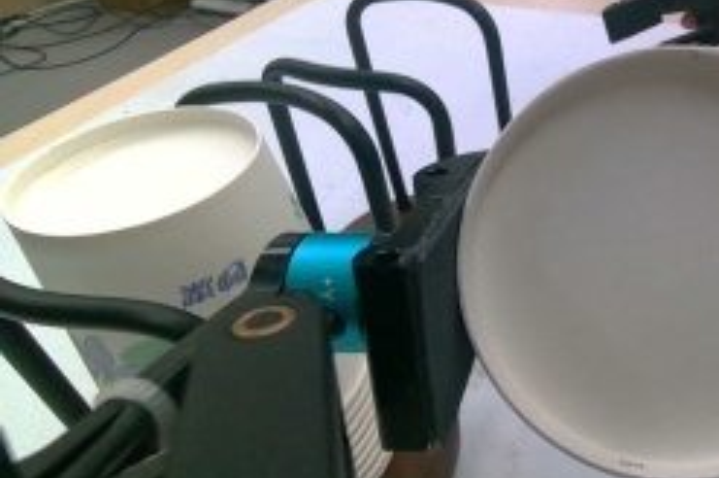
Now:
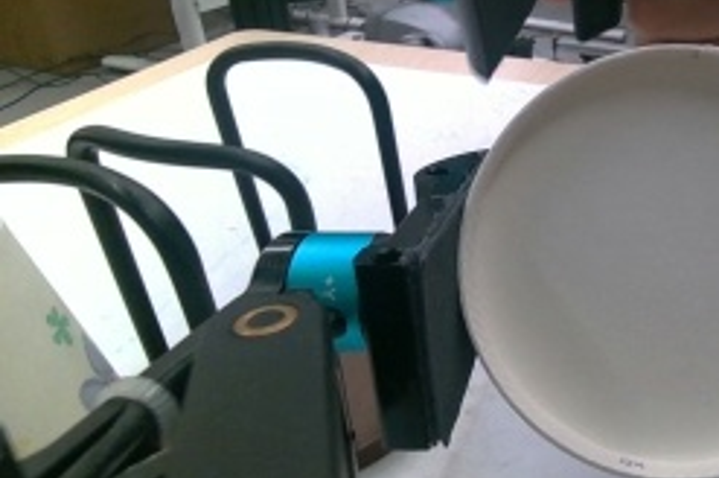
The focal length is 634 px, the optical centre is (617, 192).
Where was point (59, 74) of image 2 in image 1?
[156, 16]
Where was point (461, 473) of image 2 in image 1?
hidden
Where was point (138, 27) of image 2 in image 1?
out of view
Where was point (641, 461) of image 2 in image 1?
moved
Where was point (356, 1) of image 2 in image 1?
out of view
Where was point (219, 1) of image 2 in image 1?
out of view
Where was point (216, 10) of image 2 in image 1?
out of view
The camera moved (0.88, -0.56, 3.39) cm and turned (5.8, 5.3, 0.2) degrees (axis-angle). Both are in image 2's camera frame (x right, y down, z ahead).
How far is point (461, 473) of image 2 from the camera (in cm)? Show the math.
Same point in image 1: hidden, so can't triangulate
Estimated depth ≈ 22.9 cm
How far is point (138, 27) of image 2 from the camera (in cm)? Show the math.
Same point in image 1: out of view, so can't triangulate
Estimated depth ≈ 224.0 cm
